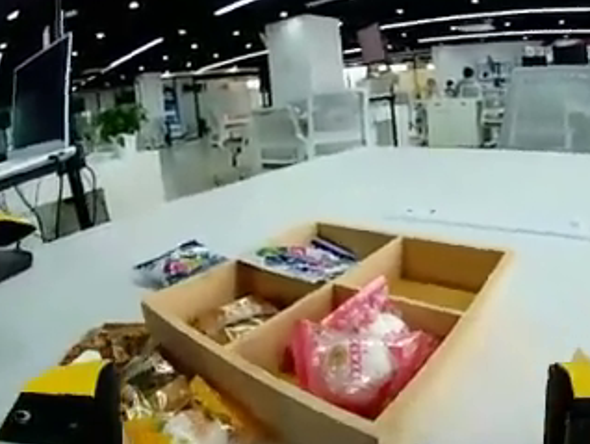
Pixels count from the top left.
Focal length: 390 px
(1) Let me know the depth of the wooden tray at (303, 422). Use a full sentence.
Solution: The wooden tray at (303, 422) sits 165 mm from the camera.
(2) Along the viewing direction, how far away is the nut packets at (145, 396)? Use a full sentence.
Solution: The range from the camera to the nut packets at (145, 396) is 212 mm.
(3) How far is point (500, 41) from me, looking through this camera? Use a full sentence.
Solution: The estimated depth of point (500, 41) from the camera is 4795 mm.
(4) Which lies at a shorter distance from the camera: point (383, 365) or point (97, 407)? Use a full sentence.
Solution: Of point (383, 365) and point (97, 407), the camera is closer to point (97, 407).
(5) Compute the depth of point (442, 90) in camera coordinates. Use a full sentence.
Solution: The distance between the lens and point (442, 90) is 5245 mm.
